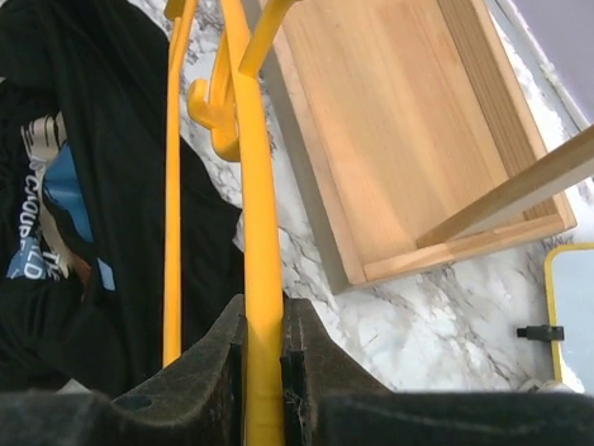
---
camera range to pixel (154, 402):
7.3 centimeters
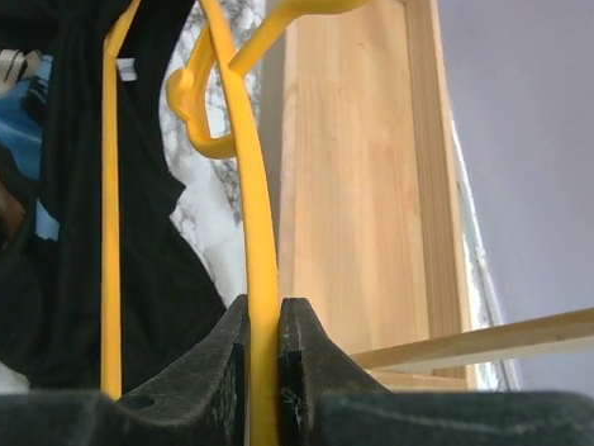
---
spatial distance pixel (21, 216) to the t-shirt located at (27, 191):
1.9 centimeters
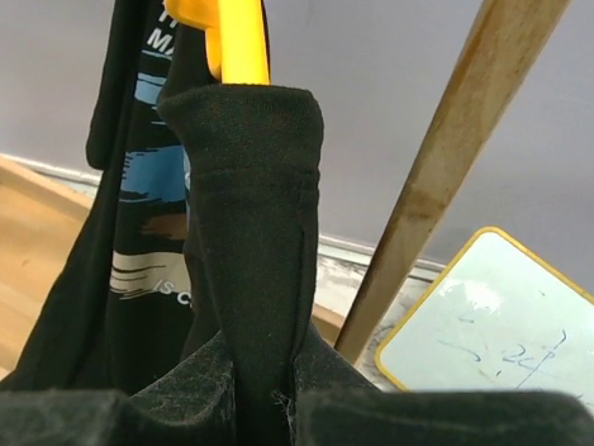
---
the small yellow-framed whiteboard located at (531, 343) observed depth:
53.2 centimeters
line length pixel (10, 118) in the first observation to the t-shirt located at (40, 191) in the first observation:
6.8 centimeters
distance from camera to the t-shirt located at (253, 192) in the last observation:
10.3 centimeters
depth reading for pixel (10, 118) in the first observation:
41.6 centimeters
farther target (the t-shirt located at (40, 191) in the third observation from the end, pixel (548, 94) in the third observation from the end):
Pixel (548, 94) in the third observation from the end
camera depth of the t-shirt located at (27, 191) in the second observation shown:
33.4 centimeters
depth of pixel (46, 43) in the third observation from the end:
40.2 centimeters
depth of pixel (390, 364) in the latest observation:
57.3 centimeters
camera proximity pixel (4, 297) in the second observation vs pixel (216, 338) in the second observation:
Pixel (216, 338) in the second observation
